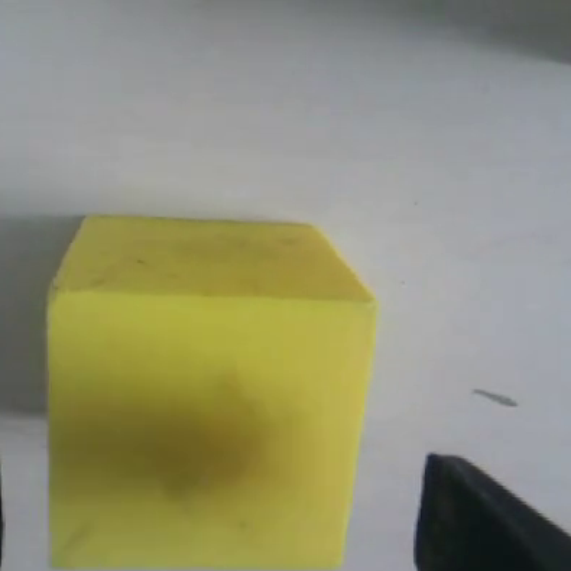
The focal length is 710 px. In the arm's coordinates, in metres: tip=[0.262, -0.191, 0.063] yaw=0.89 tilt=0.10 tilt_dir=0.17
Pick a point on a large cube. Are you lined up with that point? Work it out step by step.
Large cube: pixel (208, 343)
Where the gripper would land: (214, 450)
Error right in the image: about -0.001 m
Error up in the image: about 0.022 m
Image right, in the arm's axes = (cos(yaw), sin(yaw)) = (cos(0.89), sin(0.89)) = (0.629, 0.777)
Image up, in the arm's axes = (-sin(yaw), cos(yaw)) = (-0.777, 0.629)
Move = error right * image right + error up * image up = -0.001 * (0.629, 0.777) + 0.022 * (-0.777, 0.629) = (-0.018, 0.013) m
New position = tip + move = (0.262, -0.191) + (-0.018, 0.013) = (0.244, -0.178) m
Distance to move = sqrt((-0.018)^2 + 0.013^2) = 0.022 m
Lined up (within 0.02 m)? 0.022 >= 0.02, so no
